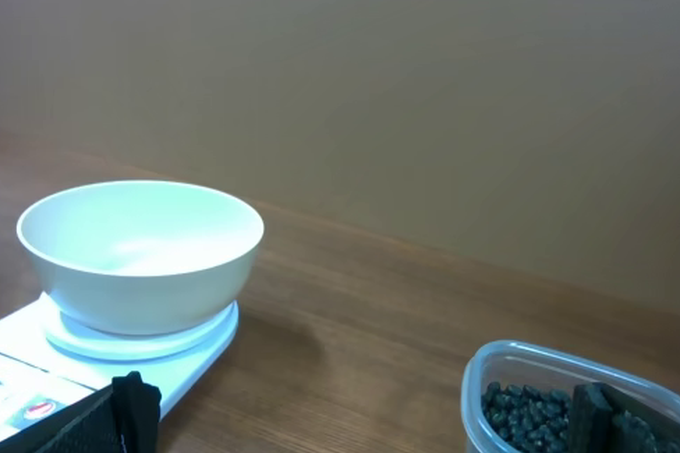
1. Which side of centre, right or left, is the only one the white bowl near (141,246) is present in?
left
2. Would turning the camera left reduce the error in centring the white scale near (21,370)?
yes
